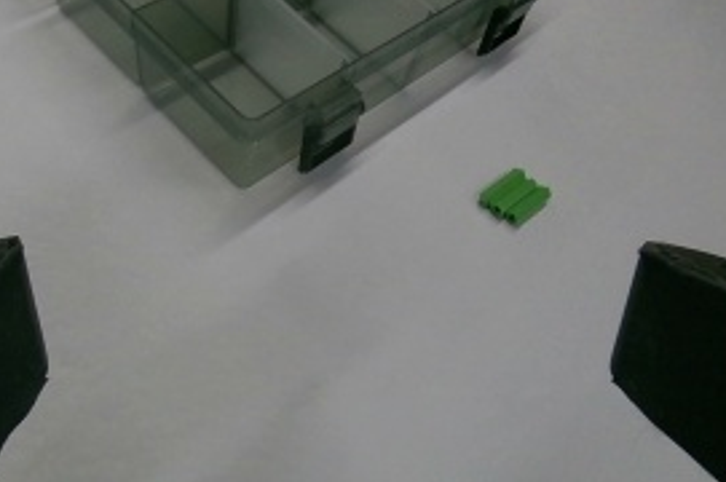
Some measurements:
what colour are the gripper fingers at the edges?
Black or very dark
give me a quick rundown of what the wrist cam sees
A see-through compartment box with clip latches is partly in view at the top, on a pale, plain surface. A small ribbed block lies by itself to the right of it. Two gripper fingers show at the left and right edges, wide apart with nothing held between them.
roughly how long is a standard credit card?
A standard credit card is about 85.6 mm long.
What's the actual width across the green block near (515, 196)? Roughly is fine. Say it as you would aloud.
Twenty-one millimetres.
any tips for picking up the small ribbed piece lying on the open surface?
Come straight down over it and close gently across its sides, since it's small and sits low on the surface.
